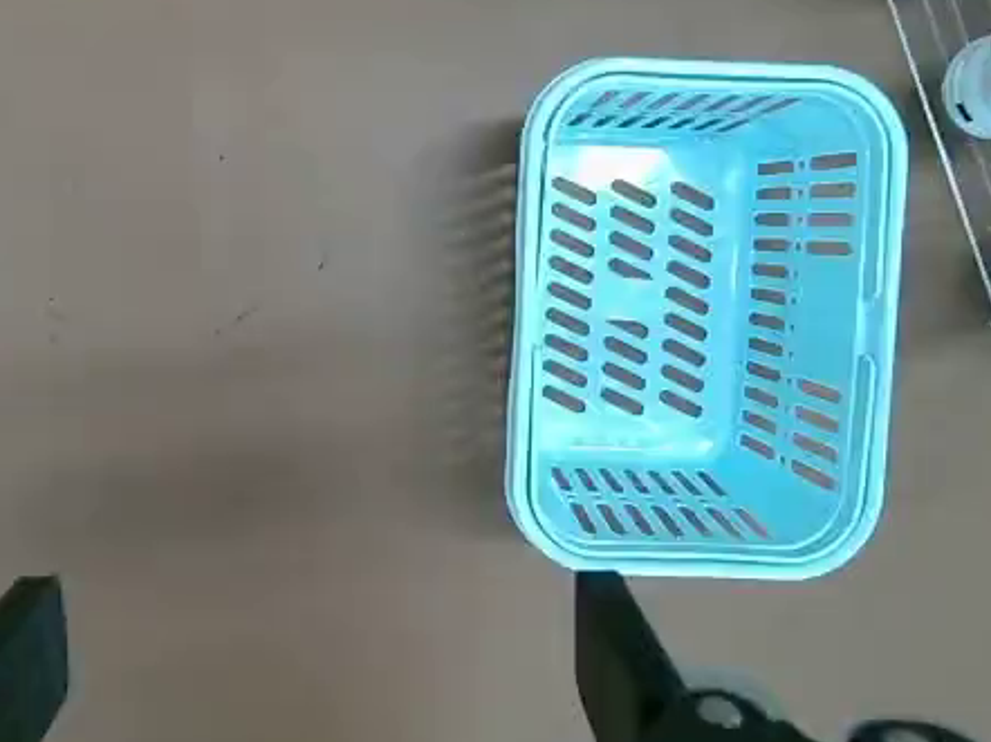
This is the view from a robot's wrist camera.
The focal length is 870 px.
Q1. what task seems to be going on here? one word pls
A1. Grasping

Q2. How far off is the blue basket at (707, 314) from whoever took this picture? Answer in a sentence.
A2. Along the camera's viewing axis, the blue basket at (707, 314) is 0.603 m out.

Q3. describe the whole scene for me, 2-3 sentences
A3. A light blue plastic basket with slotted sides and base sits on a plain brownish-grey surface, seen from above, and it looks empty. Dark gripper fingers come in from the bottom edge, one of them right by the basket's near rim. At the top right there's part of a clear or shiny item with straight edges and a pale round piece, cut off by the frame.

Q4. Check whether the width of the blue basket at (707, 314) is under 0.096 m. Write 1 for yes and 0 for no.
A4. 0

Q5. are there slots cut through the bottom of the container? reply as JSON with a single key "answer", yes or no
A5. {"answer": "yes"}

